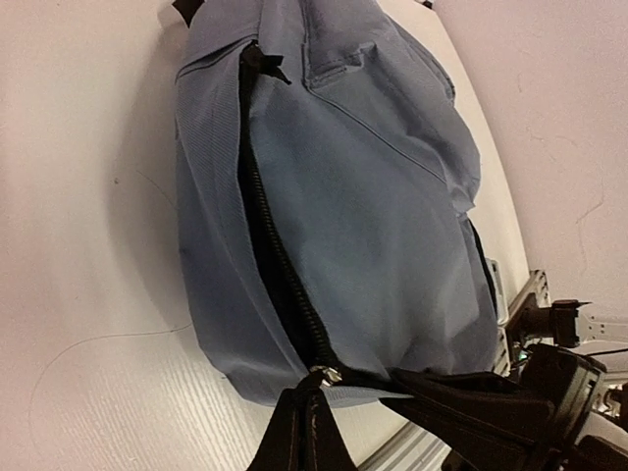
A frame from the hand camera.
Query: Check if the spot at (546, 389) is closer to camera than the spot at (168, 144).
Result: yes
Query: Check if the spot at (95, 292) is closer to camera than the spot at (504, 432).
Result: no
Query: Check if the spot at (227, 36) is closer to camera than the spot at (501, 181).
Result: yes
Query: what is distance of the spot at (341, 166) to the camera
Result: 17.8 centimetres
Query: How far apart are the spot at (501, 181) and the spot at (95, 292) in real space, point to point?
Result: 76.1 centimetres
